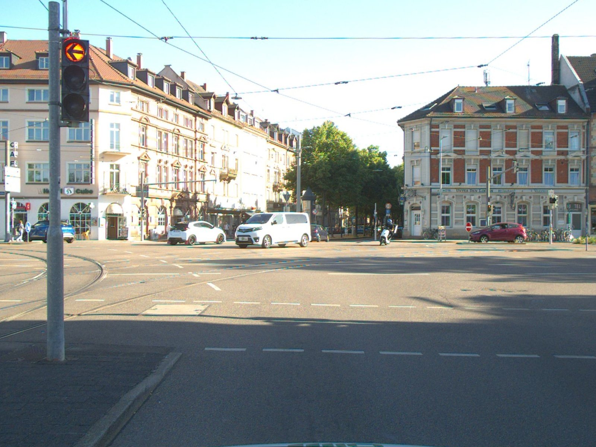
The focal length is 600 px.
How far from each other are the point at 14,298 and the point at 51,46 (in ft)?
20.7

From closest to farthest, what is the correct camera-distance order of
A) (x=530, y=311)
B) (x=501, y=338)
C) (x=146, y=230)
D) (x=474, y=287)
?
(x=501, y=338), (x=530, y=311), (x=474, y=287), (x=146, y=230)

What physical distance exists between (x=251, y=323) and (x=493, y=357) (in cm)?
338

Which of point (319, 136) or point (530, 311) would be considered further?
point (319, 136)

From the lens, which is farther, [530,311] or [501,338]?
[530,311]

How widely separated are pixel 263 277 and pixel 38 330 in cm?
783

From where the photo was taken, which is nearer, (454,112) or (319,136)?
(454,112)

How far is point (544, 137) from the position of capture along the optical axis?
190ft

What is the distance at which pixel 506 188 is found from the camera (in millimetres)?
57643

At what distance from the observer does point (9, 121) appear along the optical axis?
57240 mm

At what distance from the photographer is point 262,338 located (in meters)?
7.67

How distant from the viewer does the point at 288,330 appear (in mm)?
8256

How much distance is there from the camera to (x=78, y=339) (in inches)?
288

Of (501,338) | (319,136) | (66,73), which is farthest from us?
(319,136)

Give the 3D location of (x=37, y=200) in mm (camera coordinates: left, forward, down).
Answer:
(24750, 57343, -2069)

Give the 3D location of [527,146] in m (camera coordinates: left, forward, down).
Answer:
(-22.22, 57.99, -7.12)

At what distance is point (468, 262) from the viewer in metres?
21.2

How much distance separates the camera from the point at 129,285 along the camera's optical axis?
13.3 metres

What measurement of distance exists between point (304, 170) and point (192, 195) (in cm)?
1414

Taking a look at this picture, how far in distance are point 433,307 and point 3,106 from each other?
2237 inches

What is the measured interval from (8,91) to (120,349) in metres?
58.2

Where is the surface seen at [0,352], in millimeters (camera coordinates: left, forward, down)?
(3223, 6551, 1332)

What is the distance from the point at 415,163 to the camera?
5890cm
